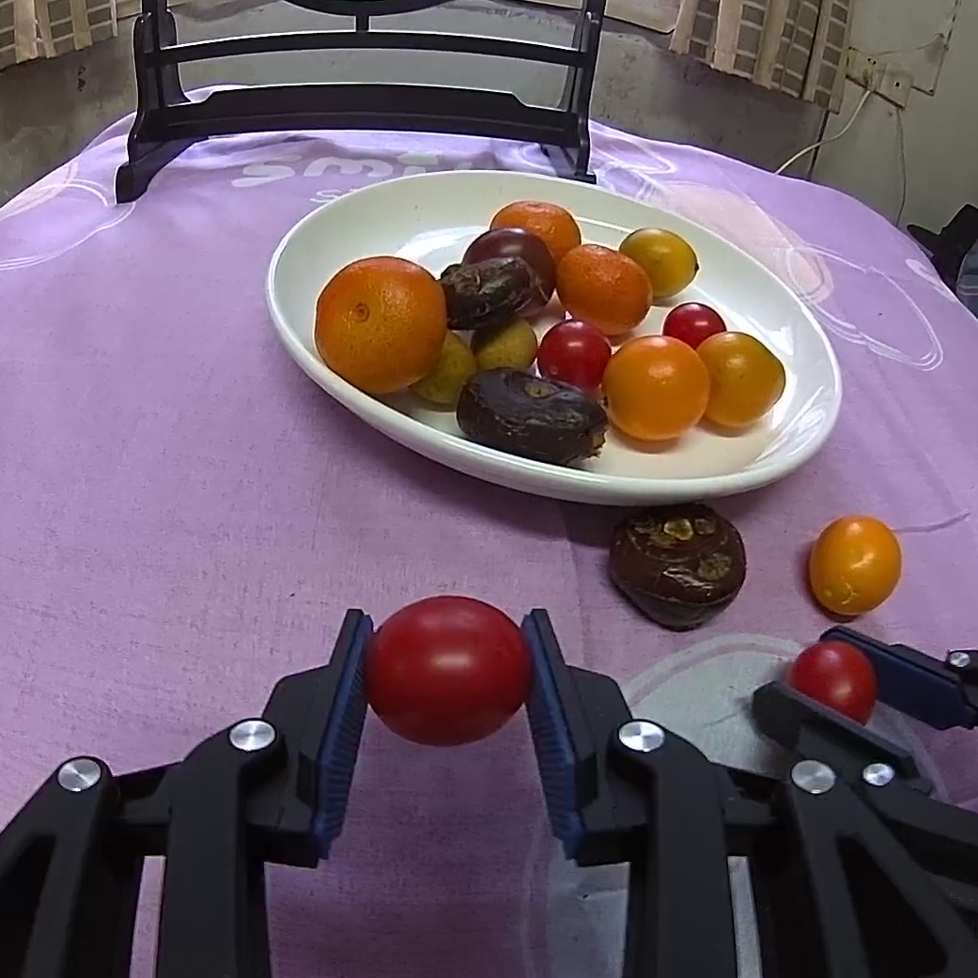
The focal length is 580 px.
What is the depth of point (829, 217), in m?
0.429
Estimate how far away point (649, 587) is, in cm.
15.6
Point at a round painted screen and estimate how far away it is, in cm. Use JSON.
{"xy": [359, 103], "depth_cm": 37.7}
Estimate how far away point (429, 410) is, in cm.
20.4
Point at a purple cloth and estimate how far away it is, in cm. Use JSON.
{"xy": [30, 479], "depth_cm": 17.3}
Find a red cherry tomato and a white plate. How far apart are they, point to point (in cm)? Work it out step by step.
Red cherry tomato: pixel (450, 669), depth ≈ 9.8 cm
White plate: pixel (763, 479), depth ≈ 15.9 cm
Difference in the image plane ≈ 10.3 cm
Depth difference = 15.9 − 9.8 = 6.1 cm
Straight-line distance = √(difference in the image plane² + depth difference²) = √(10.3² + 6.1²) = 12.0 cm
